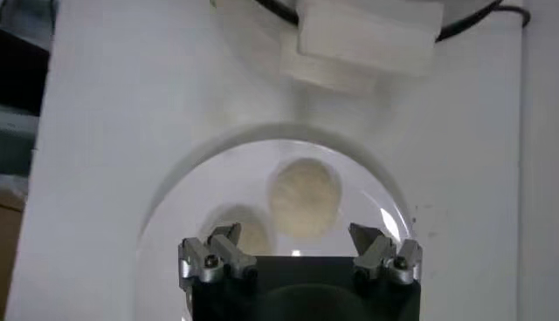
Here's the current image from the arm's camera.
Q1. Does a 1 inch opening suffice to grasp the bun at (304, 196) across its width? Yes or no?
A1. no

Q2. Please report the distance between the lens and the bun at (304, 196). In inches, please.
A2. 13.0 inches

